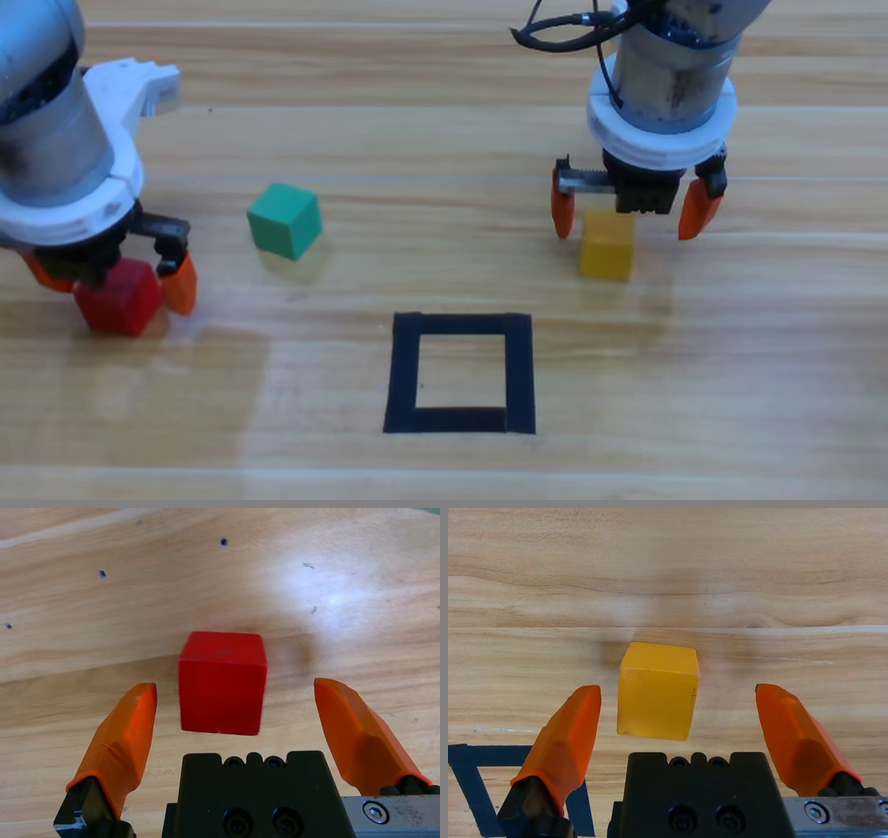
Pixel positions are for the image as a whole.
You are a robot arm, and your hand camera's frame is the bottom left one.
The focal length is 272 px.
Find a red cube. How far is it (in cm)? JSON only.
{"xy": [222, 682], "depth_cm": 12.0}
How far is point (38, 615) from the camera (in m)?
0.157
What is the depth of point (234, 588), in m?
0.143
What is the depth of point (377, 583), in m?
0.136
